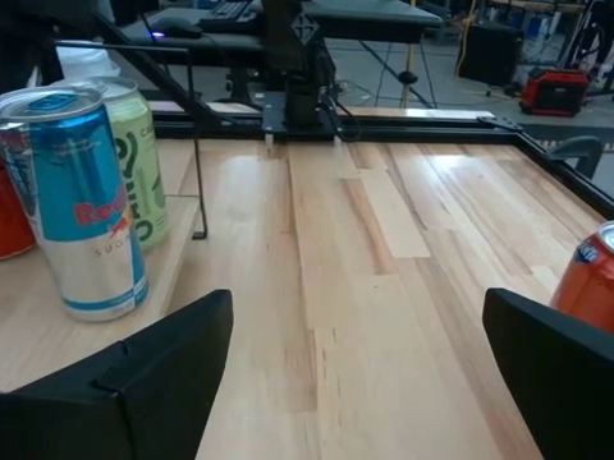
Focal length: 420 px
- What is the real-world size of the blue-and-silver can at its longest (centimetres)? Use a full sentence.
- The length of the blue-and-silver can is about 13.8 cm.
